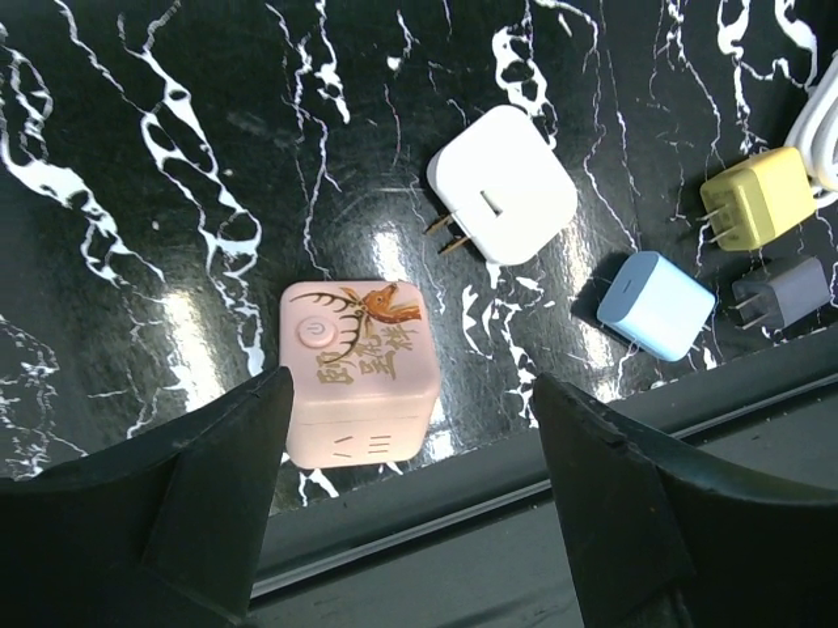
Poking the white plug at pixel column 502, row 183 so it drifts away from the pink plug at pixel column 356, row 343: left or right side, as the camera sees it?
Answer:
Left
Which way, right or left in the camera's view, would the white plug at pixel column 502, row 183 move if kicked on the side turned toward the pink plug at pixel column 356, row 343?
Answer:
Right
